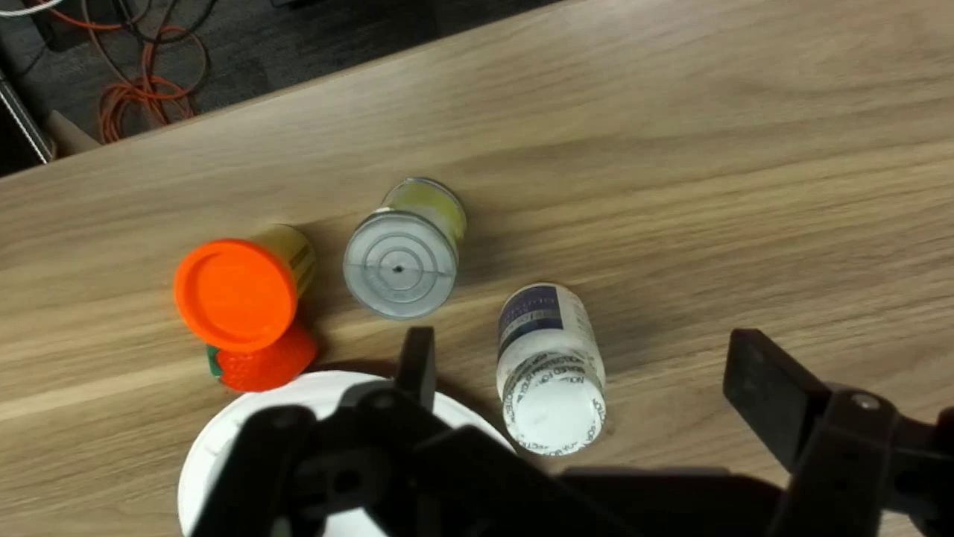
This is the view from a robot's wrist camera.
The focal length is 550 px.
How wide do my fingers need to spread to hold the metal can in cm? Answer in JSON. -> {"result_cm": 4}
Depth to the purple label, please. Answer in cm. Answer in JSON. -> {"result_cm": 24}
How far off is the metal can from whoever took this picture in cm? Answer in JSON. -> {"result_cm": 21}
